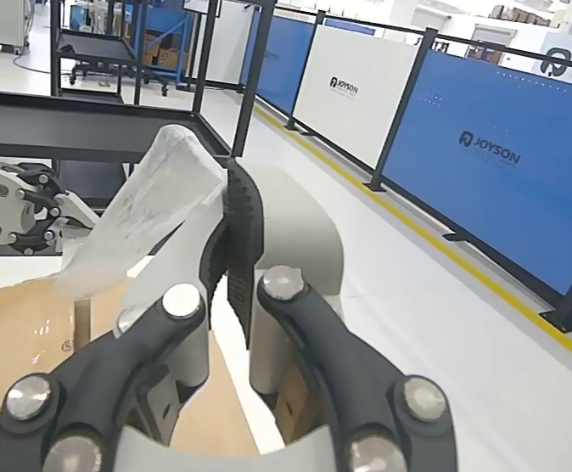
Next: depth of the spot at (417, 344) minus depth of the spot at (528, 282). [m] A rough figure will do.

-0.6

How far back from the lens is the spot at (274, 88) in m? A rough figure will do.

4.1

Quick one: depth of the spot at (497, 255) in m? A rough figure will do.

2.4

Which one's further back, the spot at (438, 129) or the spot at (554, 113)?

spot at (438, 129)

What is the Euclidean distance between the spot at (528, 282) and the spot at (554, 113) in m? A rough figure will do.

0.9

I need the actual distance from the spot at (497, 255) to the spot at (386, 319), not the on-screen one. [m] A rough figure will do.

1.0

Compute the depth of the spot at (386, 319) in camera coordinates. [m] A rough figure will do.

1.8

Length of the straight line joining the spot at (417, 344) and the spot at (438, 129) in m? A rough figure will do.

1.5

